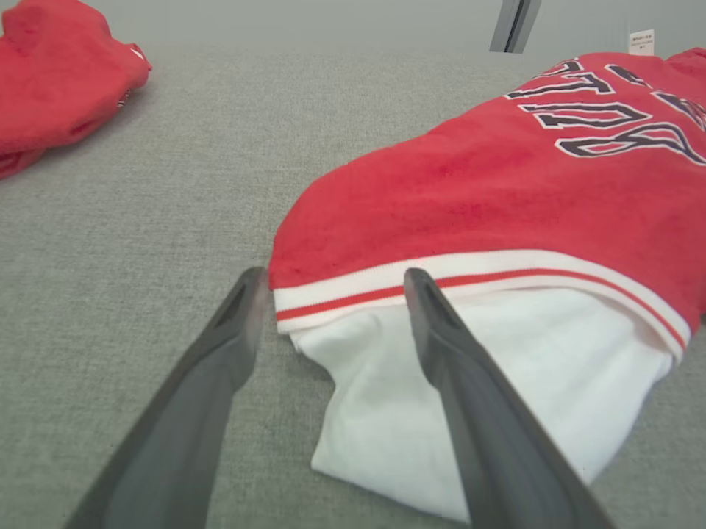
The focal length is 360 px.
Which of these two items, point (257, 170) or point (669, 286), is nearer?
point (669, 286)

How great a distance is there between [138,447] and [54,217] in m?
0.167

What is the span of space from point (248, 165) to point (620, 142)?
187mm

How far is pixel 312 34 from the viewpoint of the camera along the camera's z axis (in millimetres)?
624

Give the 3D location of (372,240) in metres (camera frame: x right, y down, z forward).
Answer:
(0.008, -0.009, 0.136)

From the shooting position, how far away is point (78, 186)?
0.182 metres

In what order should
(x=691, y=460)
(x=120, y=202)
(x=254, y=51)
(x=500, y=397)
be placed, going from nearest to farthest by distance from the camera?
(x=500, y=397) → (x=691, y=460) → (x=120, y=202) → (x=254, y=51)

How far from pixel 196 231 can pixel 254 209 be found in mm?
28

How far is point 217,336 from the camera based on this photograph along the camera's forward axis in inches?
3.02

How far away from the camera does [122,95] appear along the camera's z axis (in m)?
0.222

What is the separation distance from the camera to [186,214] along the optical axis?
0.171m

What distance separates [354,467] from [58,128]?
0.226 meters

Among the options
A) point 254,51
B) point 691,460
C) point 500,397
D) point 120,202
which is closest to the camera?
point 500,397

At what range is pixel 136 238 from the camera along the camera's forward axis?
0.161 metres

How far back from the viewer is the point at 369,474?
0.108 meters

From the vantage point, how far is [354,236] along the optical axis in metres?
0.136

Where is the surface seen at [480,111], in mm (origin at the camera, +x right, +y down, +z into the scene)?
(69, -83, 192)

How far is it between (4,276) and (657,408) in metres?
0.264

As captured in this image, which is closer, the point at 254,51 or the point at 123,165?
the point at 123,165

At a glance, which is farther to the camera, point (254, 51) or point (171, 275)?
point (254, 51)

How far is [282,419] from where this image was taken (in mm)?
122

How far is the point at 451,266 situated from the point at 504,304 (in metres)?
0.022

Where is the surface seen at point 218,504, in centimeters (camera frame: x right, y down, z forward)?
(-4.0, 7.2, 10.7)
